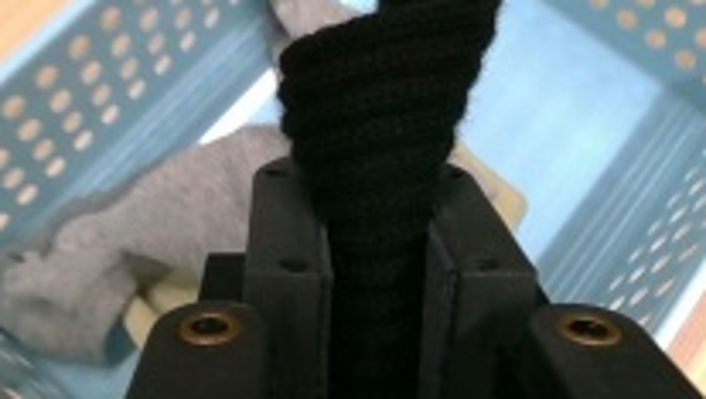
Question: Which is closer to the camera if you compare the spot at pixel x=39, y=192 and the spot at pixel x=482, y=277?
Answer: spot at pixel x=482, y=277

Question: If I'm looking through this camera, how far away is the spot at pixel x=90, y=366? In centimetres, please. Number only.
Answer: 27.5

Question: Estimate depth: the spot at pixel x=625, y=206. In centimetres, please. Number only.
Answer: 32.3

